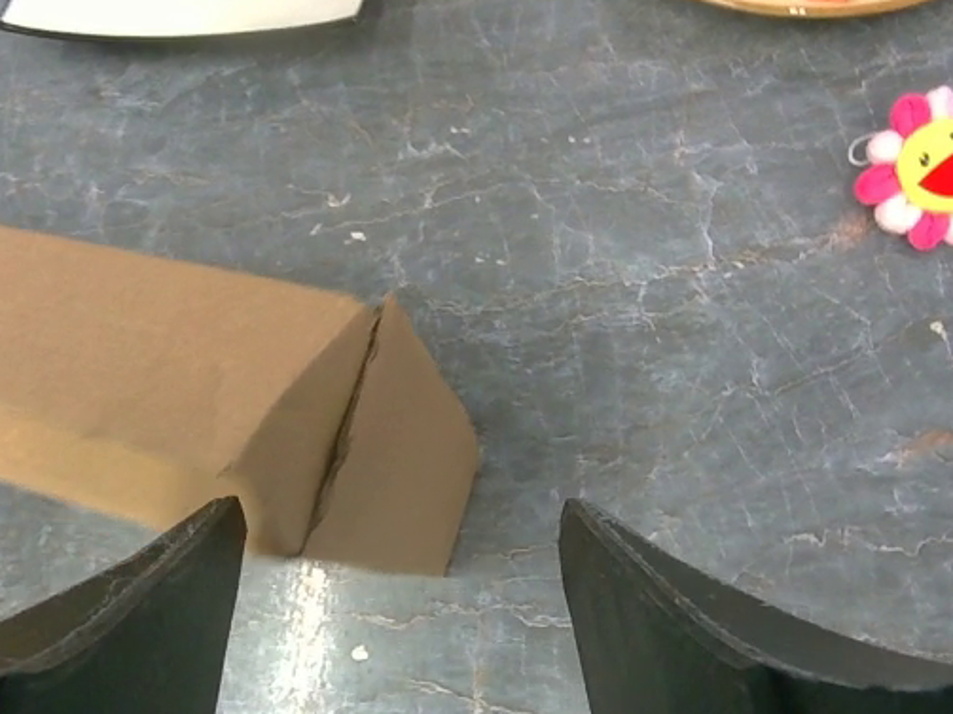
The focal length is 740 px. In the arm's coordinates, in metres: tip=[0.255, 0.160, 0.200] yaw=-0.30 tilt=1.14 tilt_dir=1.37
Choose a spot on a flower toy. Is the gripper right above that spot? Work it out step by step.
Flower toy: at (940, 175)
Going straight down, the gripper lands at: (493, 569)
Error right in the image ≈ 0.197 m
Error up in the image ≈ 0.158 m
Image right, in the arm's axes = (cos(yaw), sin(yaw)) = (cos(-0.30), sin(-0.30)) = (0.955, -0.296)
Image up, in the arm's axes = (-sin(yaw), cos(yaw)) = (0.296, 0.955)
Move = error right × image right + error up × image up = 0.197 × (0.955, -0.296) + 0.158 × (0.296, 0.955) = (0.235, 0.093) m
Target = tip + move = (0.255, 0.160) + (0.235, 0.093) = (0.490, 0.253) m
Length of the move = √(0.235² + 0.093²) = 0.253 m
Lined up (within 0.02 m)? 0.253 ≥ 0.02, so no
